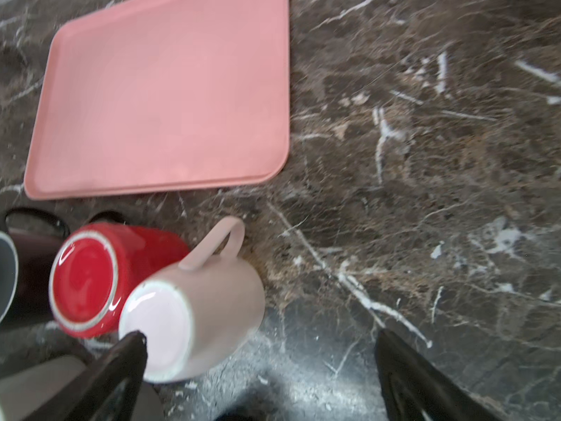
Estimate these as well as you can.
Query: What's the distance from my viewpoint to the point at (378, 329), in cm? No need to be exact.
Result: 20 cm.
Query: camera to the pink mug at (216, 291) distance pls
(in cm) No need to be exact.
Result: 16 cm.
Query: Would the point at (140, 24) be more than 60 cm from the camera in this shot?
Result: No.
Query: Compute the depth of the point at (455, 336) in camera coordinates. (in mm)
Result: 193 mm.
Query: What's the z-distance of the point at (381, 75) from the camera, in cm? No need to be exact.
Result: 24 cm.
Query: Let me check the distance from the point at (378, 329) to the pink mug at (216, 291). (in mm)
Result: 139 mm.
